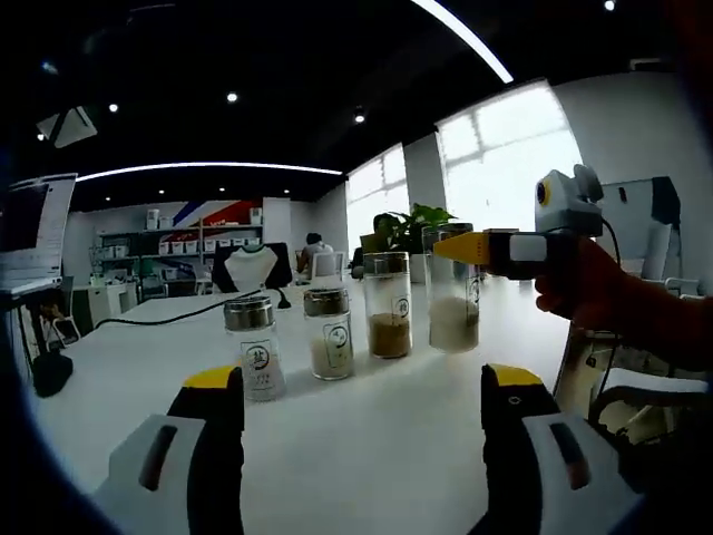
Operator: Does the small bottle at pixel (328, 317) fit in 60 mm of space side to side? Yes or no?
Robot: yes
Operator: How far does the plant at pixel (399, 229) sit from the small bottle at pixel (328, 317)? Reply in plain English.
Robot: Measured point to point, the small bottle at pixel (328, 317) and the plant at pixel (399, 229) are 885 mm apart.
